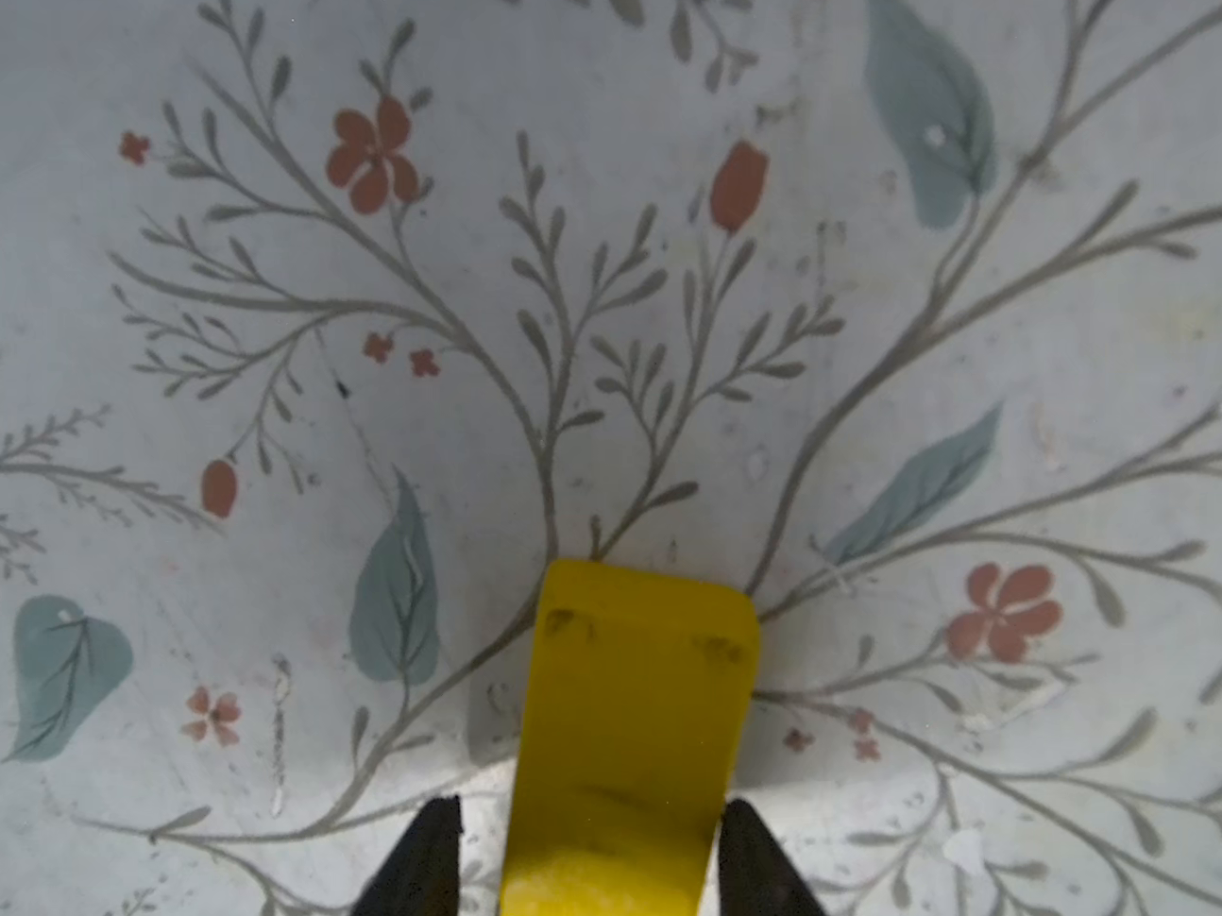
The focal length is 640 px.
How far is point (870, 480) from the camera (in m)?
0.090
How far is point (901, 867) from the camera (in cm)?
10.5
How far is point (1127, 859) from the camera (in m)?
0.102
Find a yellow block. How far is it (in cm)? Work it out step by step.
Position in the image: (643, 645)
Endpoints: (512, 804), (713, 832)
Apparent span = sqrt((713 - 512)**2 + (832 - 804)**2) = 203 px
True span ~ 2.8 cm
Distance from the camera = focal length * true span / apparent span = 640 * 2.8 / 203 = 8.8 cm
